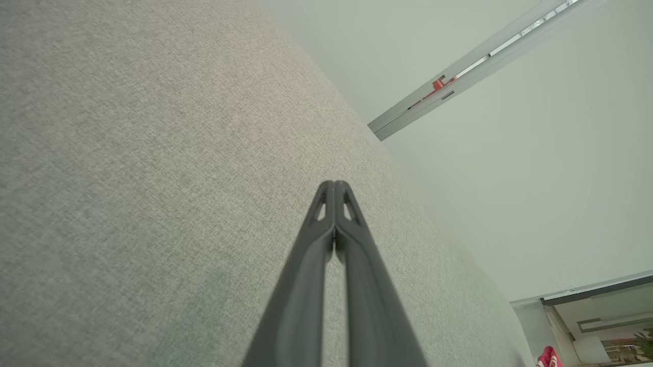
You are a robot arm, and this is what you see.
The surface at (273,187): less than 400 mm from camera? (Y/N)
Y
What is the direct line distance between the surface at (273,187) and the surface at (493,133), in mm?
Roughly 709 mm
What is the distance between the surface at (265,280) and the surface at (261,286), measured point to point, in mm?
Roughly 5 mm
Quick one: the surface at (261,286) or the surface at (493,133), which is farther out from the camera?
The surface at (493,133)
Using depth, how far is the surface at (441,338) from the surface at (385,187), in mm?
Roughly 195 mm
